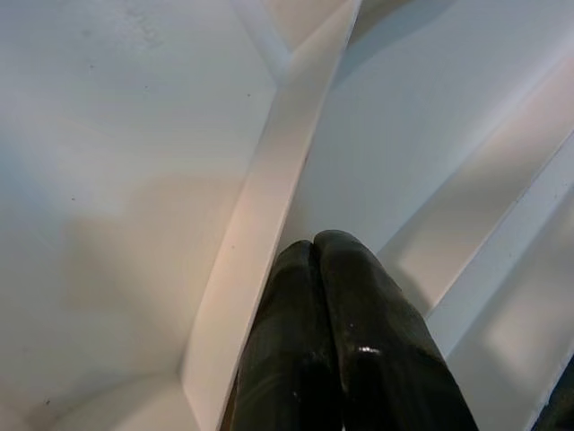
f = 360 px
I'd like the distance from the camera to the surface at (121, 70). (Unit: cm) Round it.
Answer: Maybe 10 centimeters.
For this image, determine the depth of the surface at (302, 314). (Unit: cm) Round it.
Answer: Its depth is about 6 centimeters.
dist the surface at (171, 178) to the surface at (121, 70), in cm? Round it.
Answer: Approximately 3 centimeters.
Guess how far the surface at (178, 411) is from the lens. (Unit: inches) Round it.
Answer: Depth: 4 inches.
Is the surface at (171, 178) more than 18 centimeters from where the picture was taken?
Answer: No
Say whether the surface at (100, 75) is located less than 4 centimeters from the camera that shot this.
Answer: No
